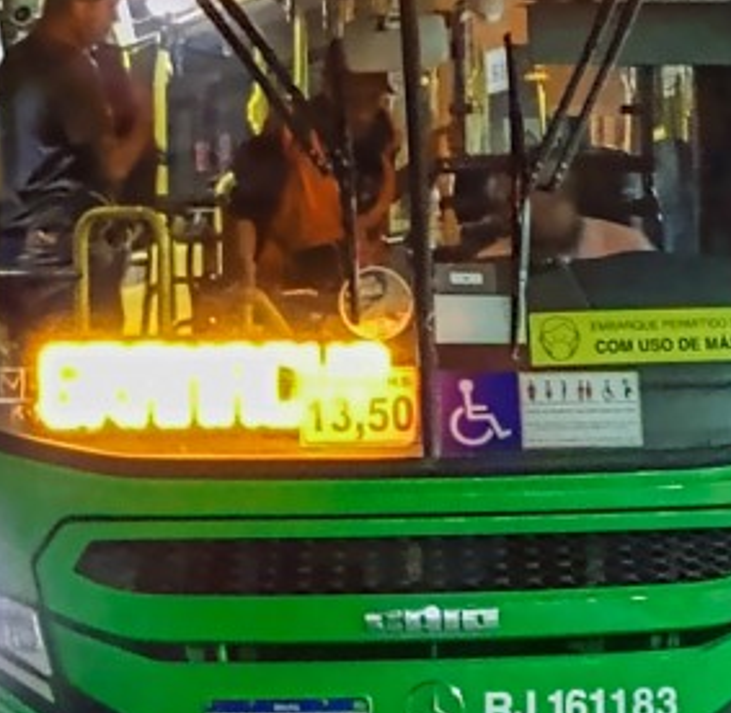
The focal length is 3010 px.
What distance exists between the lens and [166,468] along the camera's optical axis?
7739 mm

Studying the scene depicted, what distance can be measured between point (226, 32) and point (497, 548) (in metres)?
1.53

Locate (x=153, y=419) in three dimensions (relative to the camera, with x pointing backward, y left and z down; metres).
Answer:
(-7.82, 0.55, 0.16)

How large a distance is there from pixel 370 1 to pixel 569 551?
1.55 m

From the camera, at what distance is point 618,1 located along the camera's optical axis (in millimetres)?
8073

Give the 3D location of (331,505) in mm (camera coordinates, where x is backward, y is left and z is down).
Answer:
(-7765, 87, 383)

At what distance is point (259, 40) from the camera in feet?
25.9

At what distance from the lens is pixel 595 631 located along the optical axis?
7.90m

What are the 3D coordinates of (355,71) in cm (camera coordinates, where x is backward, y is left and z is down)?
(-793, 3, -75)

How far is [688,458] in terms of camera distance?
799 cm

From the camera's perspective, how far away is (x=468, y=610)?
25.7 ft

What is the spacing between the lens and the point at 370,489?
7782mm

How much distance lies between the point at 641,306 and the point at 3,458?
1740mm

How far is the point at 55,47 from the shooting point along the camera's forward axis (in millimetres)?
7950

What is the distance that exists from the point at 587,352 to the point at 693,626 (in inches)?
30.6

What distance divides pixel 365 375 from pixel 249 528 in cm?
51

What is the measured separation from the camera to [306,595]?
777 cm

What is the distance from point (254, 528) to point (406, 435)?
1.56ft
